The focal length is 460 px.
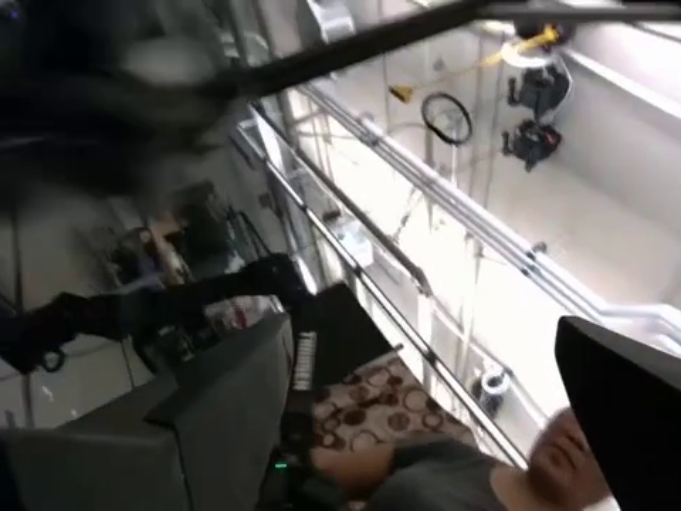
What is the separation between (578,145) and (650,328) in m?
1.07

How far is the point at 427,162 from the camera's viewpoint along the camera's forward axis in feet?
12.31

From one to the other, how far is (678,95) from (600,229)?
0.87 metres

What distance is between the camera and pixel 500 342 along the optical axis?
375.8 cm

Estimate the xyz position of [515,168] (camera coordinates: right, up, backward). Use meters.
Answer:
(1.171, 0.584, -2.972)

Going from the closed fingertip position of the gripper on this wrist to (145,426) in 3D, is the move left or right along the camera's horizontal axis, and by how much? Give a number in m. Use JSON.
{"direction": "left", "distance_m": 0.046}

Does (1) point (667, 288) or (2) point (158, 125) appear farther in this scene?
(1) point (667, 288)

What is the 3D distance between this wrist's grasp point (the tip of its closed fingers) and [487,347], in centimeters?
410.5

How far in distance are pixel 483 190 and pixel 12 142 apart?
3.40 m

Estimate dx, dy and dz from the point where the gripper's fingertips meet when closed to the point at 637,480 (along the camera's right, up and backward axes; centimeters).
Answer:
(3.0, -1.9, 3.4)

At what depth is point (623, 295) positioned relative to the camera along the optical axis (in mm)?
2571

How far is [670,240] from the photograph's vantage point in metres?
2.19

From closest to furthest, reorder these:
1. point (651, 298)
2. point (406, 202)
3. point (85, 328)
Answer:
1. point (85, 328)
2. point (651, 298)
3. point (406, 202)

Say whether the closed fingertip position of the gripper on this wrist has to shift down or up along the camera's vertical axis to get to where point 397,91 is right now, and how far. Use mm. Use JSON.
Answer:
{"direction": "up", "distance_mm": 704}

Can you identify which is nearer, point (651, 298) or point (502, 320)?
point (651, 298)

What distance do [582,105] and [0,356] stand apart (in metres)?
2.60

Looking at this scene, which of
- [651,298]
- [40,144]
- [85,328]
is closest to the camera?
[40,144]

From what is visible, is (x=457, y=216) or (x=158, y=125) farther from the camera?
(x=457, y=216)

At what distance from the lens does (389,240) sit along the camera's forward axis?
4.45 meters

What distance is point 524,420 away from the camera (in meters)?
3.72

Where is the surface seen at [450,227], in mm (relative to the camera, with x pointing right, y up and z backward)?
(911, 228, -3730)

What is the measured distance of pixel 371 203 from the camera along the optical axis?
15.268ft

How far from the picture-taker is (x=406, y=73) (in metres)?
3.56

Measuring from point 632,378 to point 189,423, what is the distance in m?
0.07

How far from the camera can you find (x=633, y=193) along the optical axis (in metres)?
2.27

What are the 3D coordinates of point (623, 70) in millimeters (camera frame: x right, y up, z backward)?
(1346, 884, -2056)

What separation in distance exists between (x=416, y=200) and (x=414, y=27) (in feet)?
10.98
